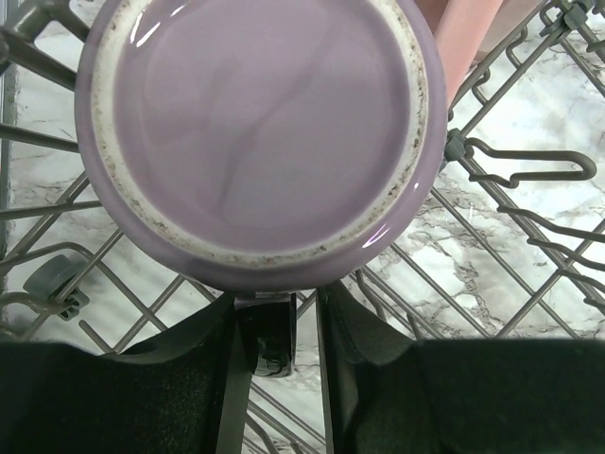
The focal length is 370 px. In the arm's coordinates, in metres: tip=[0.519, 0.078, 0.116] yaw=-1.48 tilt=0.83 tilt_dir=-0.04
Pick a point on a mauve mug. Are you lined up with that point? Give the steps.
Mauve mug: at (261, 137)
Spot straight below the gripper: (288, 278)
Gap right in the image ≈ -0.011 m
Gap up in the image ≈ 0.044 m
Image right, in the arm's axes = (cos(yaw), sin(yaw)) = (cos(-1.48), sin(-1.48)) = (0.091, -0.996)
Image up, in the arm's axes = (-sin(yaw), cos(yaw)) = (0.996, 0.091)
Move = gap right × image right + gap up × image up = -0.011 × (0.091, -0.996) + 0.044 × (0.996, 0.091) = (0.043, 0.015) m
Goal = tip + move = (0.519, 0.078) + (0.043, 0.015) = (0.562, 0.093) m
Length of the move = √(0.043² + 0.015²) = 0.046 m
Lined up (within 0.02 m)? 0.046 ≥ 0.02, so no
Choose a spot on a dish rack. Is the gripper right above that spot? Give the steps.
Dish rack: at (498, 257)
Spot straight below the gripper: (288, 278)
Gap right in the image ≈ 0.158 m
Gap up in the image ≈ -0.006 m, after correcting for the viewing angle (in raw pixels, the point is above the landing spot)
Image right, in the arm's axes = (cos(yaw), sin(yaw)) = (cos(-1.48), sin(-1.48)) = (0.091, -0.996)
Image up, in the arm's axes = (-sin(yaw), cos(yaw)) = (0.996, 0.091)
Move = gap right × image right + gap up × image up = 0.158 × (0.091, -0.996) + (-0.006) × (0.996, 0.091) = (0.008, -0.158) m
Goal = tip + move = (0.519, 0.078) + (0.008, -0.158) = (0.527, -0.080) m
Length of the move = √(0.008² + (-0.158)²) = 0.158 m
Lined up (within 0.02 m)? 0.158 ≥ 0.02, so no
